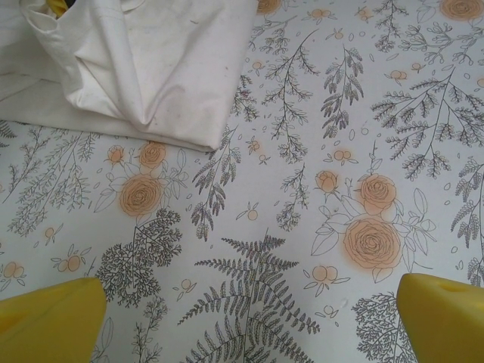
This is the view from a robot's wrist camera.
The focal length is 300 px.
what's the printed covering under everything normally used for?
protecting or decorating a surface
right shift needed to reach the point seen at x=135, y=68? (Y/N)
N.
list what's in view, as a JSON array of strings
["white fabric", "floral-print covering", "two yellow gripper fingers"]
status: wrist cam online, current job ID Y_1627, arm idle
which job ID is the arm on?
Y_1627
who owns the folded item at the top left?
I can't tell who owns it from the photo.
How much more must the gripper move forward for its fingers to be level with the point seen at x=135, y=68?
Approximately 23.0 cm.
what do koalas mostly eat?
eucalyptus leaves
